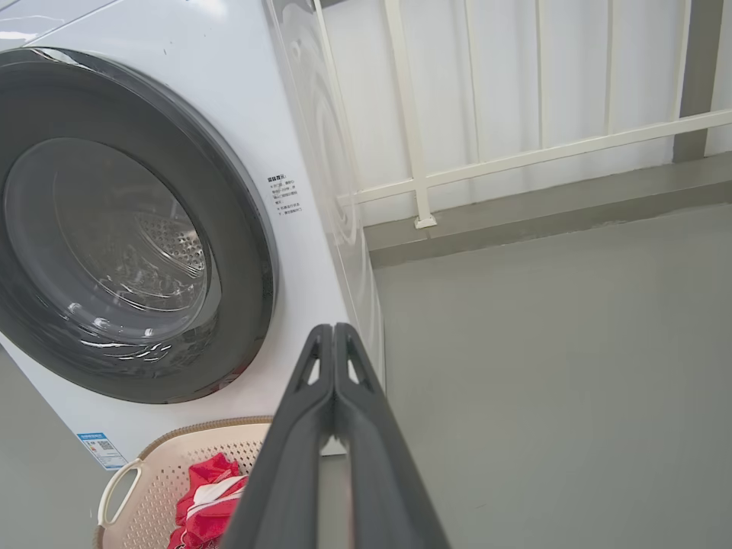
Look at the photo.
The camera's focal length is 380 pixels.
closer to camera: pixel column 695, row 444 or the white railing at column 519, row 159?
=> Pixel column 695, row 444.
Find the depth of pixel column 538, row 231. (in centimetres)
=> 131.5cm.
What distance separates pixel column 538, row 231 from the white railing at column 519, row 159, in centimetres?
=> 26.1cm.
